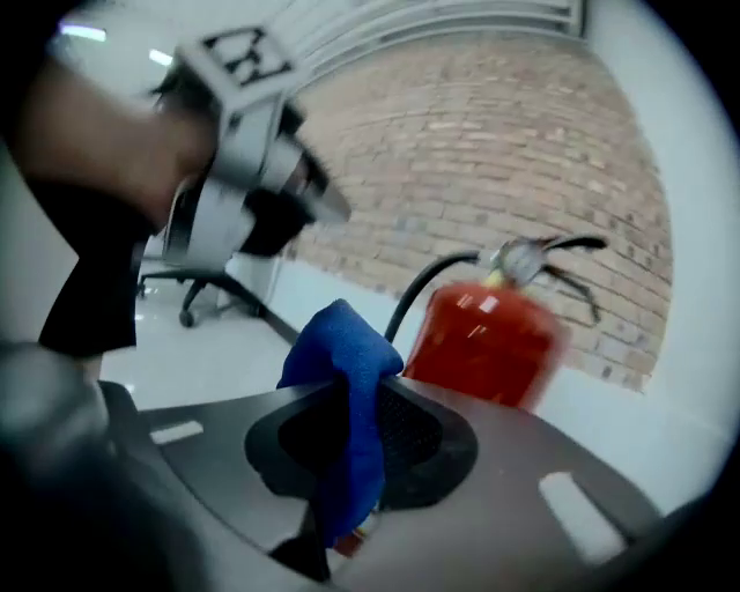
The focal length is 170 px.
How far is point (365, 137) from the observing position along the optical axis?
69.1 cm

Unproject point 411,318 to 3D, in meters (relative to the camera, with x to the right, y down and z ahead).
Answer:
(0.134, 0.085, 0.516)

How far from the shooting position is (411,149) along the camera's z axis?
1.868ft

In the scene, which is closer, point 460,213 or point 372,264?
point 460,213

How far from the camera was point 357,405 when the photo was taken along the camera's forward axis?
0.094 meters

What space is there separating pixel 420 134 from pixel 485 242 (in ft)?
1.715

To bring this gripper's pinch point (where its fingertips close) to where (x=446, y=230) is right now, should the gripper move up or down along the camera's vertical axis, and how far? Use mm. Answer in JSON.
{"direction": "up", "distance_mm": 237}

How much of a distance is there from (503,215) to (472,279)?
0.705ft

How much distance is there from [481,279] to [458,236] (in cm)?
14.3

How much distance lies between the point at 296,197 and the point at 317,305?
0.590 m

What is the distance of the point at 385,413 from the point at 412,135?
87.7 centimetres

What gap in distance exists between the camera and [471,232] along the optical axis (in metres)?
0.455

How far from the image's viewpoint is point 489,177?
0.427 meters

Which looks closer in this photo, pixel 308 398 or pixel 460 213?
pixel 308 398

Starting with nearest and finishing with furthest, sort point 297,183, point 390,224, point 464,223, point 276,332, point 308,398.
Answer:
point 308,398
point 297,183
point 464,223
point 390,224
point 276,332

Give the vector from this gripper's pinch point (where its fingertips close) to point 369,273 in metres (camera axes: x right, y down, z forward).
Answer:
(0.016, -0.114, 0.506)

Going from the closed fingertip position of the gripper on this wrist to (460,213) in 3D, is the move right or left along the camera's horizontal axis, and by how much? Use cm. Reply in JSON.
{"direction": "right", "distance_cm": 29.5}

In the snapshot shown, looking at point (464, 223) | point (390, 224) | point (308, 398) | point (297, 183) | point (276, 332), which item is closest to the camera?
point (308, 398)

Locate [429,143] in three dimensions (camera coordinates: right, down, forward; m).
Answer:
(0.240, -0.563, 0.532)

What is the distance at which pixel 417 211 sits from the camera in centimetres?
54.3

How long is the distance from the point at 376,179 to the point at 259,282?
0.800m

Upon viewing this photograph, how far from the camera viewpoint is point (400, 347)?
20.11 inches

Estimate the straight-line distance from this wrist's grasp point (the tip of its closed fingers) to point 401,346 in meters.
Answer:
0.436

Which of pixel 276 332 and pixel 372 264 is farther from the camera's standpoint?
pixel 276 332

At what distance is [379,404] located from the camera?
95 mm

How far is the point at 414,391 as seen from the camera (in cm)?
8.0

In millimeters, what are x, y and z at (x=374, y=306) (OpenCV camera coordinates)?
(24, 55, 578)
